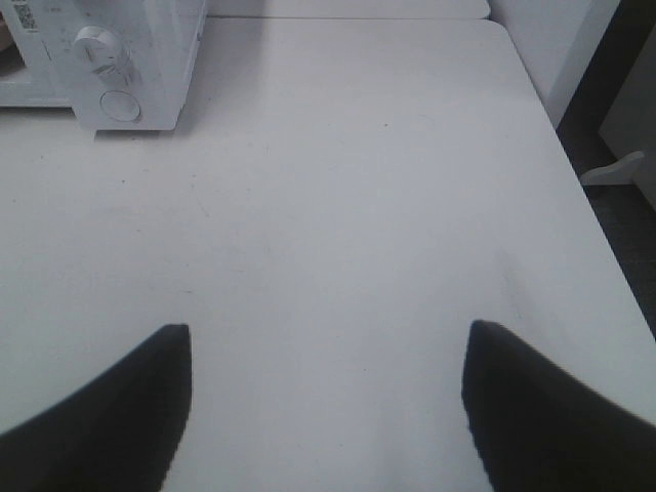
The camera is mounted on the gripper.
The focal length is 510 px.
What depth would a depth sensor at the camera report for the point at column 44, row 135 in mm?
530 mm

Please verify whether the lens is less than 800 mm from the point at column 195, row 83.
Yes

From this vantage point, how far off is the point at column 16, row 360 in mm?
379 mm

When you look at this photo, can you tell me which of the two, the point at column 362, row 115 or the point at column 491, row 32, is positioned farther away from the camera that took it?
The point at column 491, row 32

